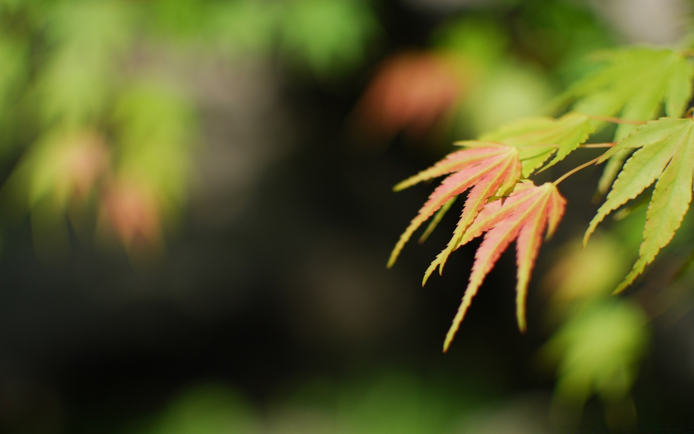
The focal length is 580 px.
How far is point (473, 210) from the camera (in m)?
0.123
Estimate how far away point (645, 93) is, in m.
0.165
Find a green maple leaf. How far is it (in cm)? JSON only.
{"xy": [539, 137], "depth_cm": 14.6}
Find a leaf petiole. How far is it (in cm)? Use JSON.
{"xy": [615, 119], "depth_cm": 14.5}
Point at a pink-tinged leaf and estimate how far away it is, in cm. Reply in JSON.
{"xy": [502, 233], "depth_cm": 13.0}
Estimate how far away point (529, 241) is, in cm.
13.6
